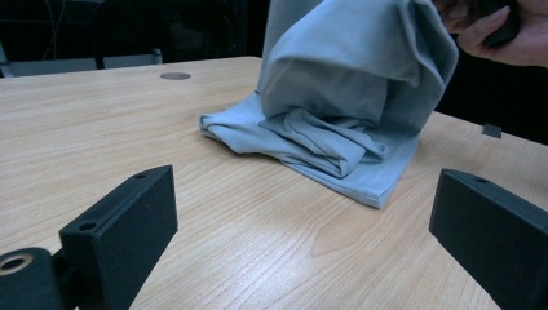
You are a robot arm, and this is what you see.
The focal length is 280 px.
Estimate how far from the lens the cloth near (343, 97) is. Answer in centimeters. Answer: It's 27.7 centimeters away.
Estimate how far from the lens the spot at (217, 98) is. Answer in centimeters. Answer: It's 38.5 centimeters away.
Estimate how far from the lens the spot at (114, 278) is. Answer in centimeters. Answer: It's 6.2 centimeters away.
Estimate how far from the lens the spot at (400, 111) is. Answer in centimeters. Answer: It's 29.7 centimeters away.
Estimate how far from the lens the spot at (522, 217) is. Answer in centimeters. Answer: It's 6.4 centimeters away.
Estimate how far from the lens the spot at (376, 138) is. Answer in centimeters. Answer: It's 29.8 centimeters away.
